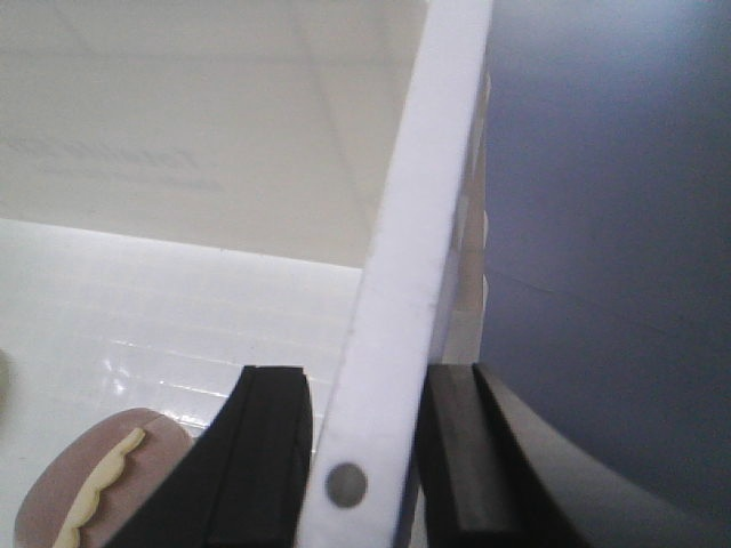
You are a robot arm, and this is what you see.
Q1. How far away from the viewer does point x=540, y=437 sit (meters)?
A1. 0.084

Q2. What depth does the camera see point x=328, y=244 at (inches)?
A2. 13.1

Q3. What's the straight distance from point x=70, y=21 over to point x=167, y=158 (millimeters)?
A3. 90

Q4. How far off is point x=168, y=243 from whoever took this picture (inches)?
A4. 15.0

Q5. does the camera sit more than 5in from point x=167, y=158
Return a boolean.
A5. True

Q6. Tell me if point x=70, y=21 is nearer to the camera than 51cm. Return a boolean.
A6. True

